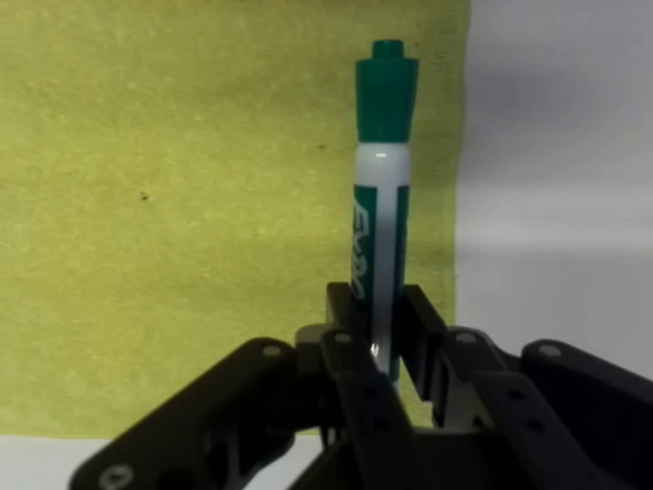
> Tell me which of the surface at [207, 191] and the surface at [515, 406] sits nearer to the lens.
The surface at [515, 406].
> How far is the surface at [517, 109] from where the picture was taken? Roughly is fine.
Roughly 22 cm.
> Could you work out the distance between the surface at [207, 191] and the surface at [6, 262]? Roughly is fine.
Roughly 13 cm.
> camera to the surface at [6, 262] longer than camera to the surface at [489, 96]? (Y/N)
Y.
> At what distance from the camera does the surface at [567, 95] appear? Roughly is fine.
Roughly 22 cm.
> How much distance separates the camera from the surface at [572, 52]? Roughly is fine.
Roughly 22 cm.
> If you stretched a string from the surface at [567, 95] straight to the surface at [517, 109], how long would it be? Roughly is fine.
Roughly 2 cm.
